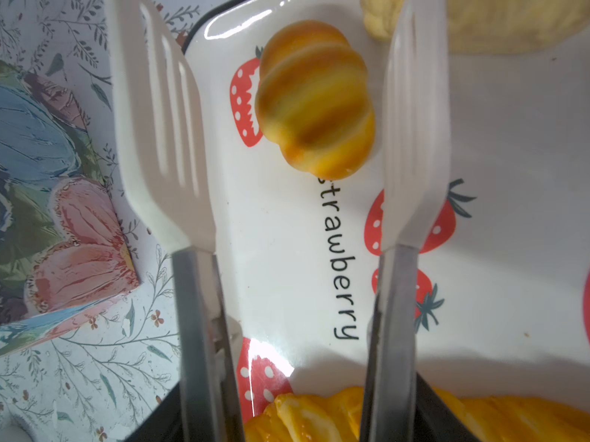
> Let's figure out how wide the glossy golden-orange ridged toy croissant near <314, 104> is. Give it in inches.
around 2.5 inches
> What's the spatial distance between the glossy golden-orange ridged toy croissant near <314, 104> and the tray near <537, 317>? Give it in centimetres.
around 15.9 centimetres
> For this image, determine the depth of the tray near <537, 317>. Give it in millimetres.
around 134 millimetres
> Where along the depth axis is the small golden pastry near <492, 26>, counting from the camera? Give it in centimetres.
around 11.7 centimetres
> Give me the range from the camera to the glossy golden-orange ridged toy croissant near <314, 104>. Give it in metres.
around 0.127 metres
